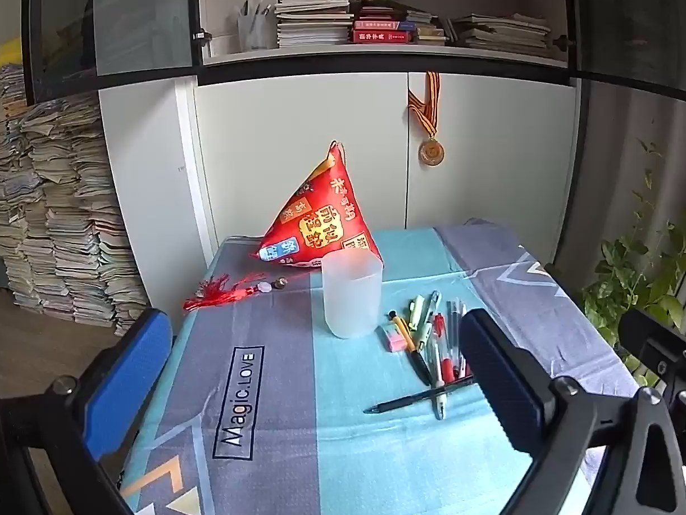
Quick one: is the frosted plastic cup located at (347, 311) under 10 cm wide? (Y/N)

Y

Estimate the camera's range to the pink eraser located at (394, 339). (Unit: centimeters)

about 39.8 cm

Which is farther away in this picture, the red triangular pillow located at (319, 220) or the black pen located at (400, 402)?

the red triangular pillow

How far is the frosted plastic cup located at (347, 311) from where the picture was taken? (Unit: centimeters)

about 40.2 cm

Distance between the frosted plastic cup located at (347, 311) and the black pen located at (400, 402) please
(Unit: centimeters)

about 12.9 cm

